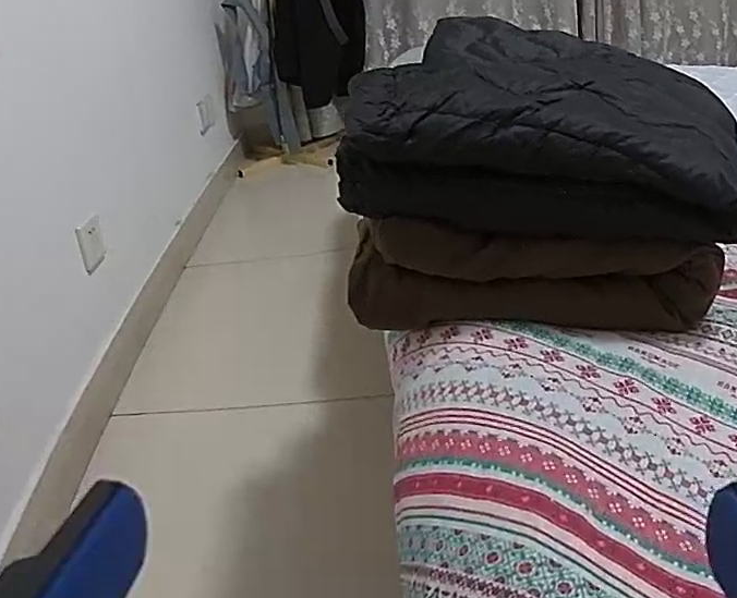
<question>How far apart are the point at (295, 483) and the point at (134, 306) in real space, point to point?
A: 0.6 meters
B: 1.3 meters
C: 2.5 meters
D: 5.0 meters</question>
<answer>A</answer>
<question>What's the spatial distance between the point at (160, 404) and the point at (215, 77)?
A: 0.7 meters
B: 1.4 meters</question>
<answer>B</answer>
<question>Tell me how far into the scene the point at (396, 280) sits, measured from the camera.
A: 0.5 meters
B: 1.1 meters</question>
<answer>A</answer>
